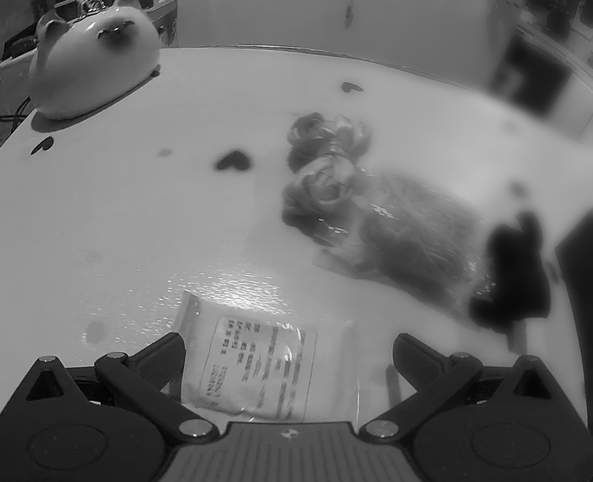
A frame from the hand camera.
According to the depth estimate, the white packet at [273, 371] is 15.1 centimeters from the camera.
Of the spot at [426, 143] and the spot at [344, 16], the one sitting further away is the spot at [344, 16].
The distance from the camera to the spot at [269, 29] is 86.6 centimeters.
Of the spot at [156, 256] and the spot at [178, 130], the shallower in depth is the spot at [156, 256].
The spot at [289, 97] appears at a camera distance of 31.2 centimeters.
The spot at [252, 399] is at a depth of 14.0 centimeters.
